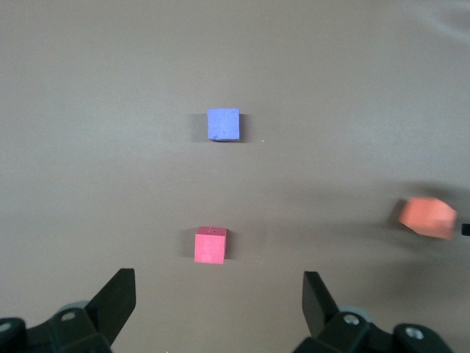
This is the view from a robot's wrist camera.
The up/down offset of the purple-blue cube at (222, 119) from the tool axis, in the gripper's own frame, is 144 mm up.
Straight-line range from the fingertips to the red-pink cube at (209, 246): 419 mm.
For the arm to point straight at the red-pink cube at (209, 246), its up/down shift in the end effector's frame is 109 mm down.
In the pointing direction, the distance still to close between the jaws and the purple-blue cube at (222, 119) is 402 mm.
